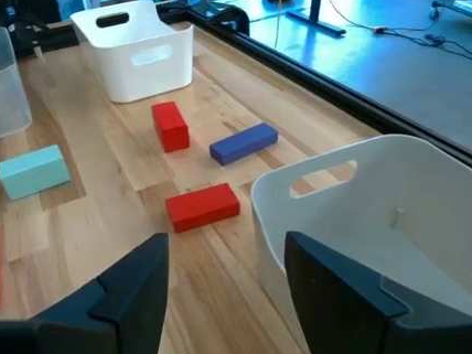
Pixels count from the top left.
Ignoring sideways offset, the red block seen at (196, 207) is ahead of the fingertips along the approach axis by 0.187 m.
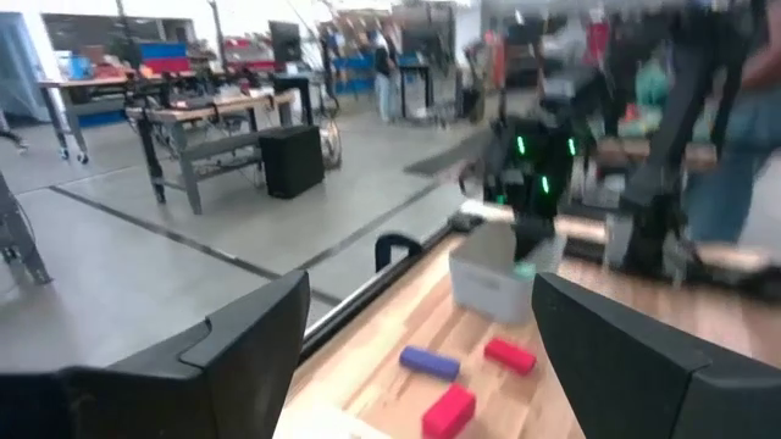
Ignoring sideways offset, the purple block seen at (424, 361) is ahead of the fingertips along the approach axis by 0.317 m.
